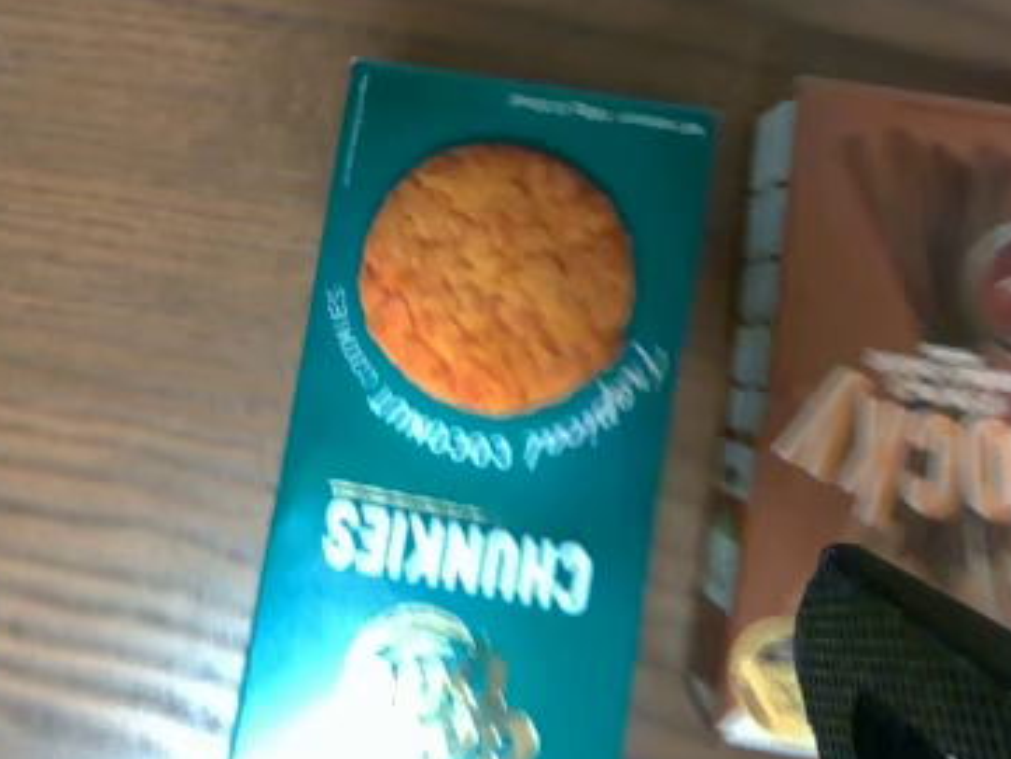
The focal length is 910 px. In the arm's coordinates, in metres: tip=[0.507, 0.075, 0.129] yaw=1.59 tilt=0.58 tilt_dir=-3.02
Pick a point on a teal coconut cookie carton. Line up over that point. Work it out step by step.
Teal coconut cookie carton: at (443, 645)
Where the gripper would land: (399, 488)
Error right in the picture ≈ 0.009 m
Error up in the picture ≈ -0.031 m
Picture right, in the arm's axes = (cos(yaw), sin(yaw)) = (cos(1.59), sin(1.59)) = (-0.019, 1.000)
Picture up, in the arm's axes = (-sin(yaw), cos(yaw)) = (-1.000, -0.019)
Move = error right * picture right + error up * picture up = 0.009 * (-0.019, 1.000) + (-0.031) * (-1.000, -0.019) = (0.031, 0.010) m
Goal = tip + move = (0.507, 0.075) + (0.031, 0.010) = (0.538, 0.085) m
Distance to move = sqrt(0.031^2 + 0.010^2) = 0.033 m
Lined up before the move (within 0.02 m)? 0.033 >= 0.02, so no
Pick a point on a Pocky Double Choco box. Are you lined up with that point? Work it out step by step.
Pocky Double Choco box: at (936, 323)
Where the gripper would land: (399, 488)
Error right in the picture ≈ 0.118 m
Error up in the picture ≈ 0.037 m
Picture right, in the arm's axes = (cos(yaw), sin(yaw)) = (cos(1.59), sin(1.59)) = (-0.019, 1.000)
Picture up, in the arm's axes = (-sin(yaw), cos(yaw)) = (-1.000, -0.019)
Move = error right * picture right + error up * picture up = 0.118 * (-0.019, 1.000) + 0.037 * (-1.000, -0.019) = (-0.039, 0.117) m
Goal = tip + move = (0.507, 0.075) + (-0.039, 0.117) = (0.468, 0.192) m
Distance to move = sqrt((-0.039)^2 + 0.117^2) = 0.123 m
Lined up (within 0.02 m)? 0.123 >= 0.02, so no
